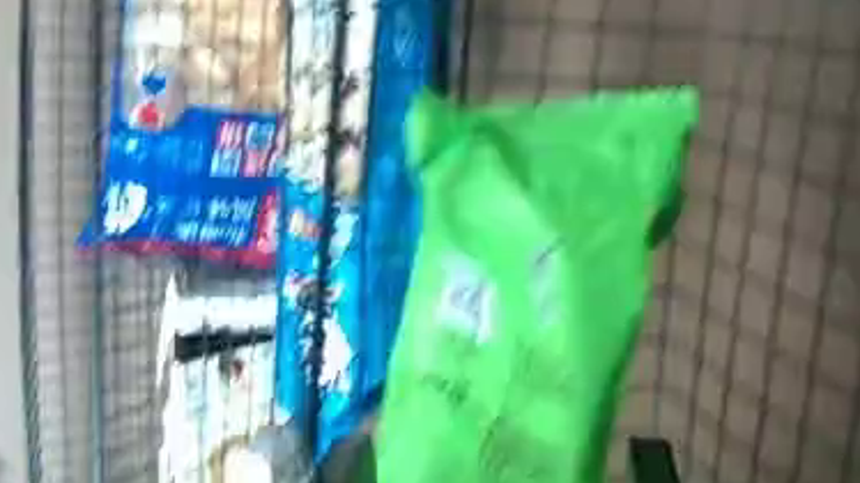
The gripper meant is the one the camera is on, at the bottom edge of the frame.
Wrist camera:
From the wrist cam's viewpoint, getting the tool on the crinkled green chips packet seen at (555, 194) means going up.
The off-center distance of the crinkled green chips packet seen at (555, 194) from the gripper centerline is 0.8 centimeters right.
Moving straight along its axis, the tool tip reaches the level of the crinkled green chips packet seen at (555, 194) after 5.3 centimeters.
